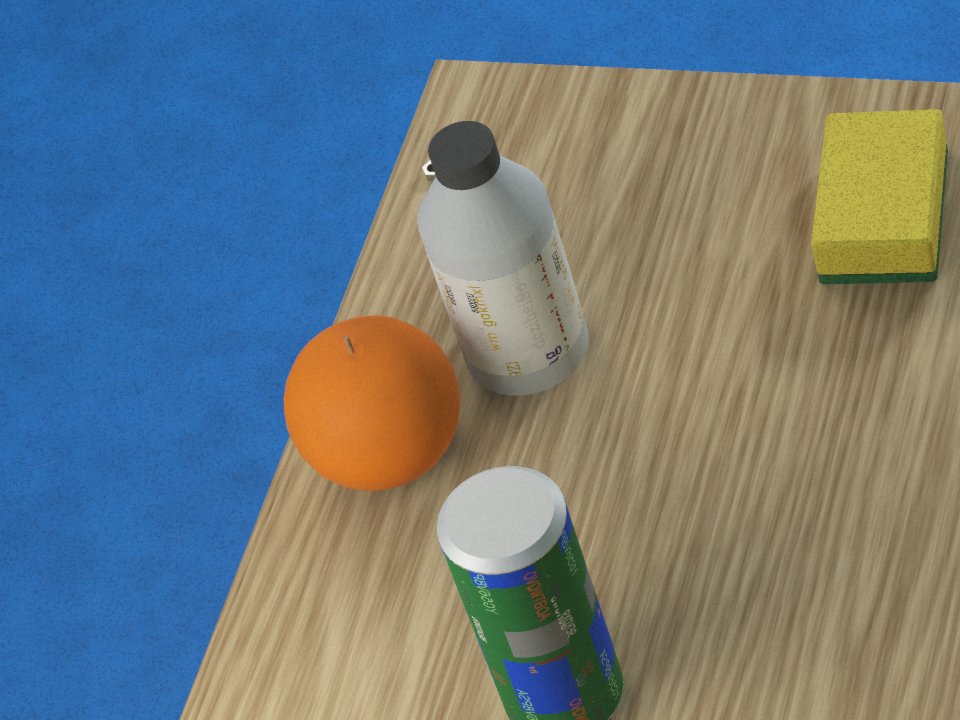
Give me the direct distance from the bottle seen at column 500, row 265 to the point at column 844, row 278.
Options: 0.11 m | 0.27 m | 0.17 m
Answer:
0.17 m
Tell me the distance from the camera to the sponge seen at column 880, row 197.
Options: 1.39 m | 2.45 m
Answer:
1.39 m
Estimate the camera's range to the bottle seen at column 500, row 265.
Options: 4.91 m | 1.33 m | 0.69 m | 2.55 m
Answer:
1.33 m
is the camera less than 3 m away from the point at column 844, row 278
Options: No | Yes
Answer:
Yes
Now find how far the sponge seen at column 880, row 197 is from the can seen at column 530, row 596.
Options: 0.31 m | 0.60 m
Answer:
0.31 m
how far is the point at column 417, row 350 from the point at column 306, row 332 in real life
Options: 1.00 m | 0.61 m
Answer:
1.00 m
